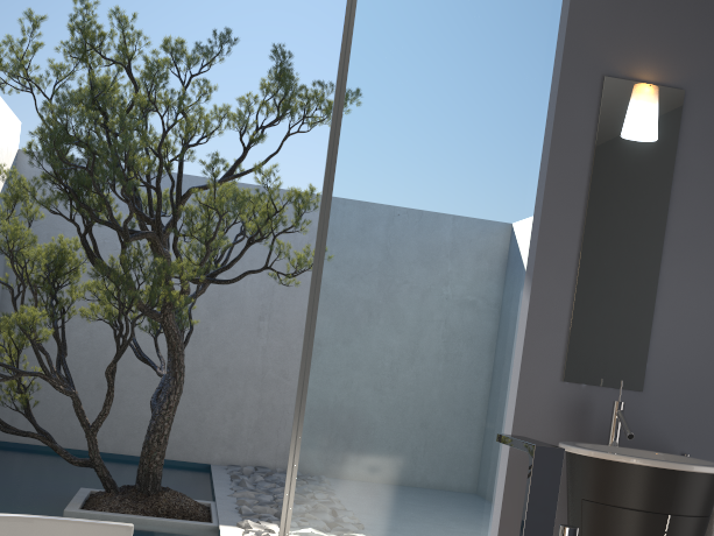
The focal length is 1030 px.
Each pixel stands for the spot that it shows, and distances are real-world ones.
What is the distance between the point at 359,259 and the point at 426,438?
81 centimetres

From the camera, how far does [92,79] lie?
6510 millimetres

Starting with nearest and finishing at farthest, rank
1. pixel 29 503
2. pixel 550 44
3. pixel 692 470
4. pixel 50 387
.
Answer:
pixel 692 470 → pixel 550 44 → pixel 29 503 → pixel 50 387

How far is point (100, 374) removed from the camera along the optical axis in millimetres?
9801

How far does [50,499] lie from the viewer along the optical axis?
7048 millimetres

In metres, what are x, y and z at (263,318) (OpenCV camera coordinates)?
(-0.91, 0.50, 10.08)

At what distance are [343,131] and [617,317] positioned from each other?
138 cm

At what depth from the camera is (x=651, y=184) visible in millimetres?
4401

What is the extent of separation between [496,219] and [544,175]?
26cm

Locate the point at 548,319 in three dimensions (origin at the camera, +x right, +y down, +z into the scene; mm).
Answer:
(794, 217, 4305)

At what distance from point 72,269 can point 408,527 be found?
405cm

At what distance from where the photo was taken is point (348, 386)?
427 cm

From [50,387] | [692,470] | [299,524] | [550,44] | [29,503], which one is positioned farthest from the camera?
[50,387]

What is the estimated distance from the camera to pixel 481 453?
14.2ft

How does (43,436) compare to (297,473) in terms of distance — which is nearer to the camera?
(297,473)

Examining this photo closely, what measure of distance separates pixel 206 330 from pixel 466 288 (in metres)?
5.95

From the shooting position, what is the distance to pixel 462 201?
4.40m

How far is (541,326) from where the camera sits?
4.30 metres

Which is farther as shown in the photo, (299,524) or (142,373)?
(142,373)

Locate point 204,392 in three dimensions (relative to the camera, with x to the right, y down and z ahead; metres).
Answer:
(-1.49, 1.20, 9.94)

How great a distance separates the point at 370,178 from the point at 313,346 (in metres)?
0.73

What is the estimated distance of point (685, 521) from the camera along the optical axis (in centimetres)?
365

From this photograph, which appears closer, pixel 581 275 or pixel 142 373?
pixel 581 275
